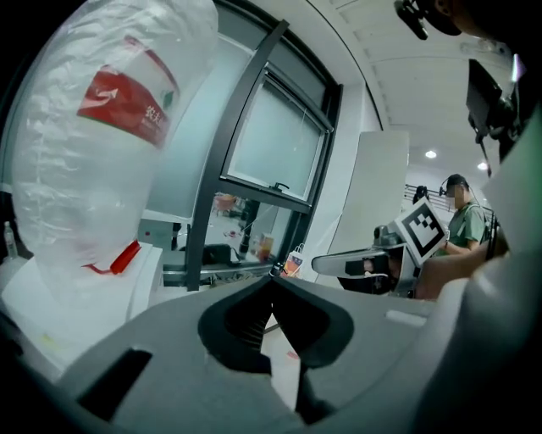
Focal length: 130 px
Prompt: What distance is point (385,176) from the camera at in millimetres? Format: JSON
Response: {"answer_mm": 728}

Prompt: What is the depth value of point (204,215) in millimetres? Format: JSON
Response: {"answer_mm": 616}

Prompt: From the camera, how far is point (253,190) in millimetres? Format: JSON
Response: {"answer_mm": 777}

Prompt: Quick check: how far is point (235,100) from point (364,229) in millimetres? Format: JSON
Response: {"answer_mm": 1167}

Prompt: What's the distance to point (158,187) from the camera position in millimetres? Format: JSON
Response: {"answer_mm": 509}

